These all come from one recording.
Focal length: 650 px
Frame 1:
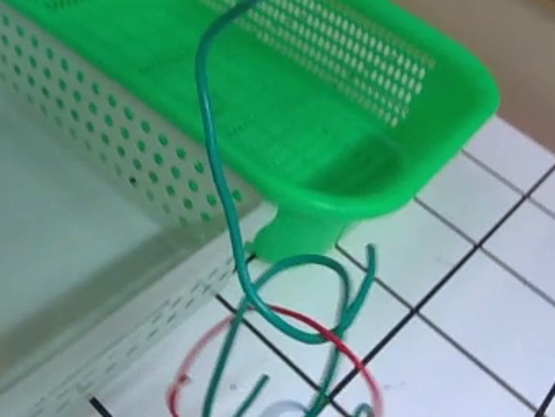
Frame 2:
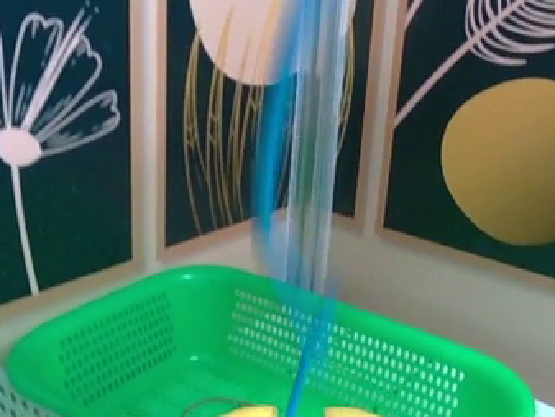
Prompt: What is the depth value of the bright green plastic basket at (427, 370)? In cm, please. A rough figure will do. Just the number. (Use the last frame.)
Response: 56

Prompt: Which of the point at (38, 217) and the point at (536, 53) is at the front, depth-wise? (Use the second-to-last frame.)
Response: point at (38, 217)

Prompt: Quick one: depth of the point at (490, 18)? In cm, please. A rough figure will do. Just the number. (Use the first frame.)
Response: 68

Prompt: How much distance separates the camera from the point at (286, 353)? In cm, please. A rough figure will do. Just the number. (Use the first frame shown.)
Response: 39

